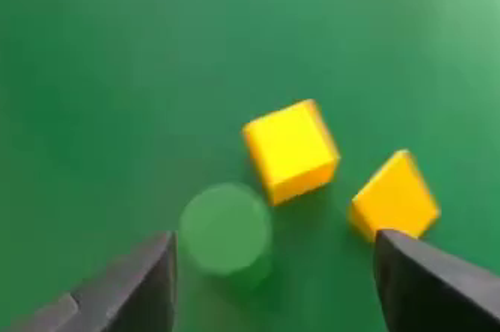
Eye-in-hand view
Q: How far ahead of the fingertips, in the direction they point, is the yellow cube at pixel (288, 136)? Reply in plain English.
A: 10.0 cm more.
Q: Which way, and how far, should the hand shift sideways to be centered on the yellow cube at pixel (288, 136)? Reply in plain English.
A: Around 1.0 cm right.
